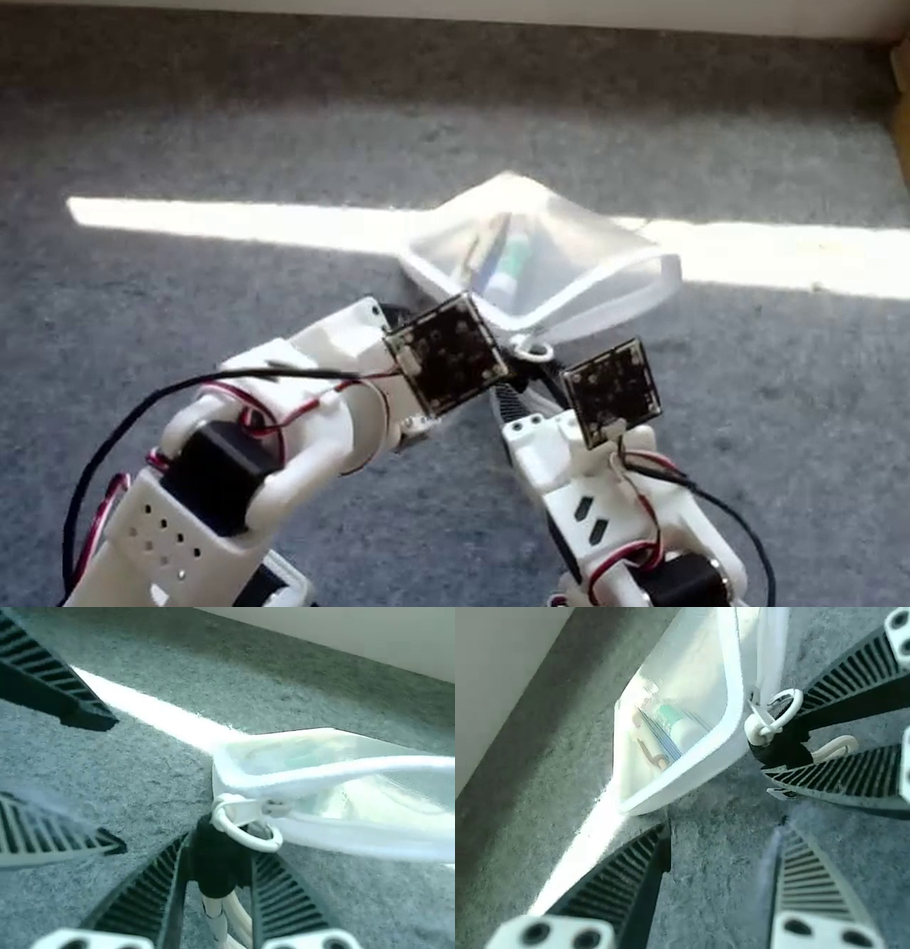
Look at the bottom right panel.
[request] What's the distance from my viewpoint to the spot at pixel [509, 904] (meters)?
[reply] About 0.347 m.
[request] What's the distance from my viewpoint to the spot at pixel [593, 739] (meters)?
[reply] About 0.368 m.
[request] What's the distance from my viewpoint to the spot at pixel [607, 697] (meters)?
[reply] About 0.378 m.
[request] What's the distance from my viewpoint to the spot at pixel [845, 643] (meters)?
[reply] About 0.276 m.
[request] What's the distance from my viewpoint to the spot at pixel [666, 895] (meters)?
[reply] About 0.275 m.
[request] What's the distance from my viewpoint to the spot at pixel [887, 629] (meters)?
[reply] About 0.119 m.
